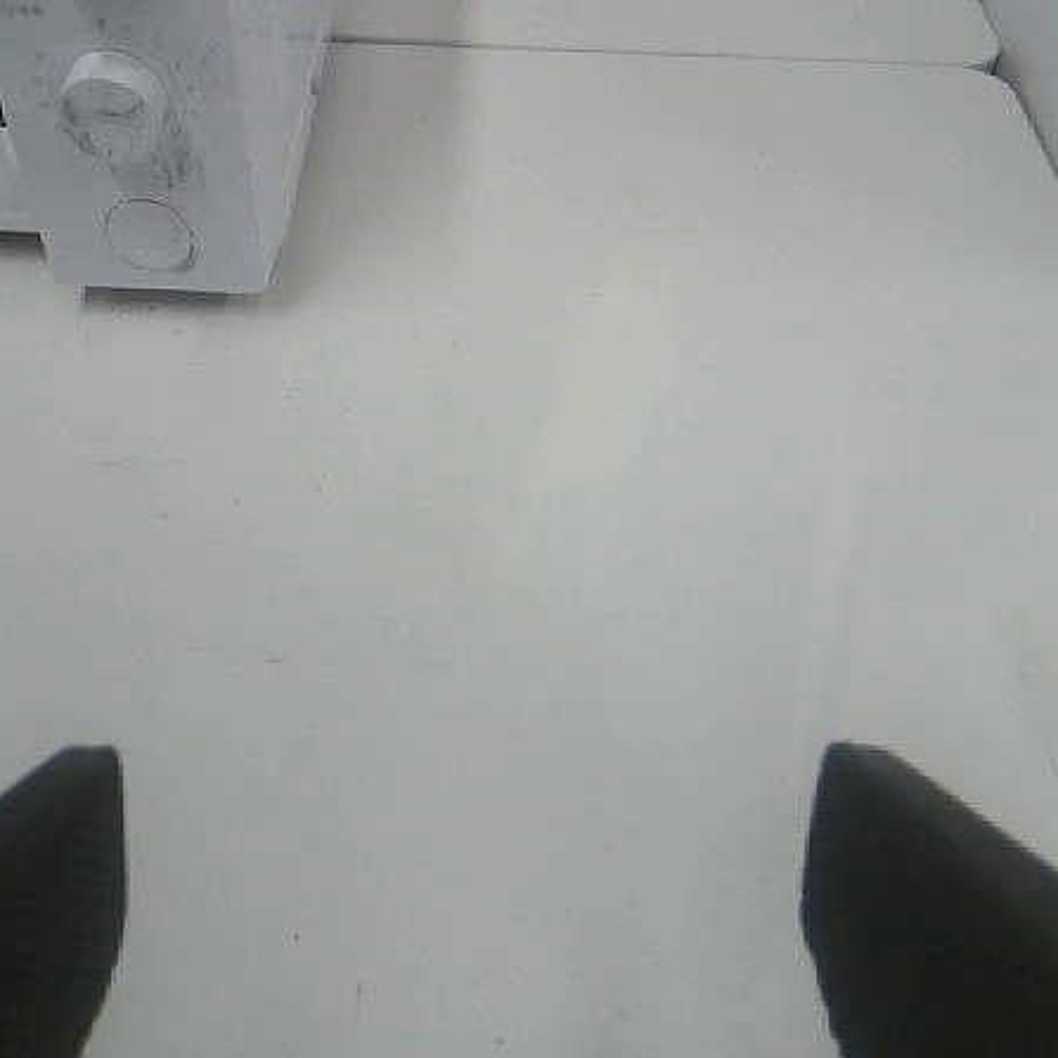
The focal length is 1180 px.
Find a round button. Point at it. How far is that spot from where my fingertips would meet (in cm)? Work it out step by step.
Where the fingertips would meet: at (473, 829), depth ~ 12.0 cm
Round button: at (147, 230), depth ~ 49.1 cm
Ahead = object depth - fingertip depth = 49.1 - 12.0 = 37.1 cm
Right of the fingertips ~ -13.4 cm
Down from the fingertips ~ -15.2 cm
Straight-line distance = sqrt(ahead**2 + right**2 + down**2) = sqrt(37.1**2 + (-13.4)**2 + (-15.2)**2) = 42.3 cm
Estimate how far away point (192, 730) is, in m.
0.397
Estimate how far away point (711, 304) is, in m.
0.546
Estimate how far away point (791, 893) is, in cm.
36.5
